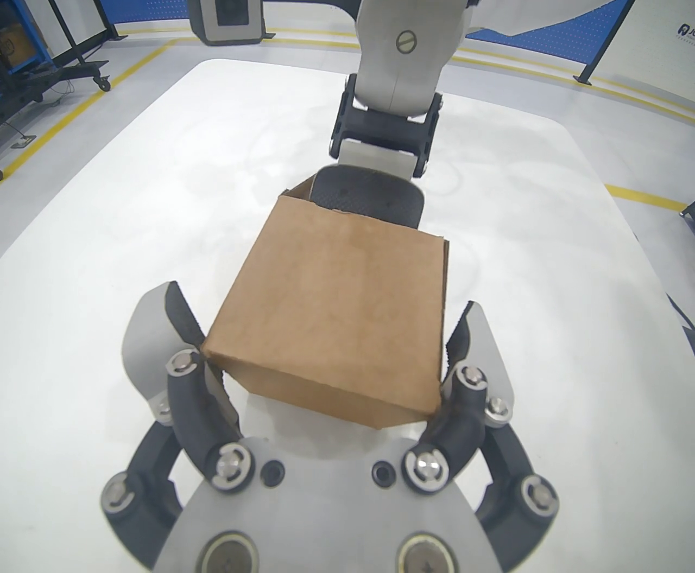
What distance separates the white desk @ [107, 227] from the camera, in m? 0.209 metres
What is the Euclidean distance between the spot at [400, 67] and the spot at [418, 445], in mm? 147 millimetres
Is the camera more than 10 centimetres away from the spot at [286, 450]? Yes
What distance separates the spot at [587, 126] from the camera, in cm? 164.3 centimetres
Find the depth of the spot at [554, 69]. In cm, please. 207.5 centimetres
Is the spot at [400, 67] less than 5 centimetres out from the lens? No
